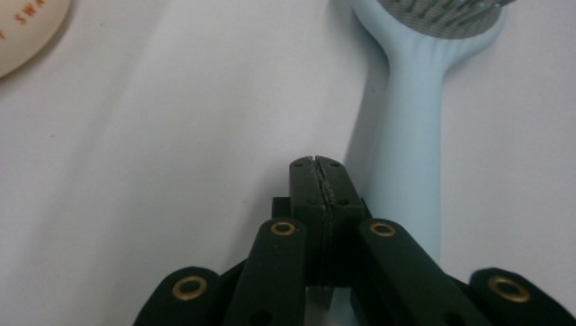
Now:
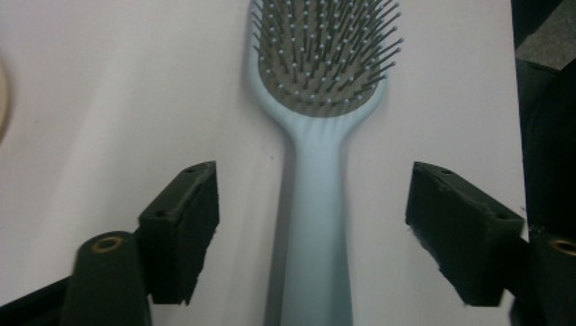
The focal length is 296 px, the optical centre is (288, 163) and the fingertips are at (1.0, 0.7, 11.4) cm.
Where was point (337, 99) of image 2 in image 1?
[453, 19]
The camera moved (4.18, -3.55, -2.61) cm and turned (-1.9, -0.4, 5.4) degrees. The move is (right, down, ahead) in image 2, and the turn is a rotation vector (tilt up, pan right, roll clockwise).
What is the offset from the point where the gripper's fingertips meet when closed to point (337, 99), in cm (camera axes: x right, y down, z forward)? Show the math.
Match in image 1: (453, 19)
Lens distortion: small
Without the rotation = (453, 19) rotated by (1.9, 0.4, -5.4) degrees = (444, -9)
Shift in y = -9 − 99 = -108 px
Pixels from centre = -9 − 163 = -172 px
Depth = (focal length × move down − pixels from centre × move ahead) ÷ shift = (296 × (-3.55) − (-172) × (-2.61)) ÷ (-108) = (-1050.8 − 448.92) ÷ (-108) = -1499.72 ÷ (-108) = 13.9 cm
Right of the camera = (x − centre x) × depth ÷ focal length = (337 − 288) × 13.9 ÷ 296 = 2.3 cm
Down from the camera = (y − centre y) × depth ÷ focal length = (99 − 163) × 13.9 ÷ 296 = -3.0 cm
From the fingertips = (right, down, depth) − fingertips = (2.3, -3.0, 13.9) − (1.0, 0.7, 11.4) = (1.3, -3.7, 2.5) cm
Would the fingertips close on that exact spot? no
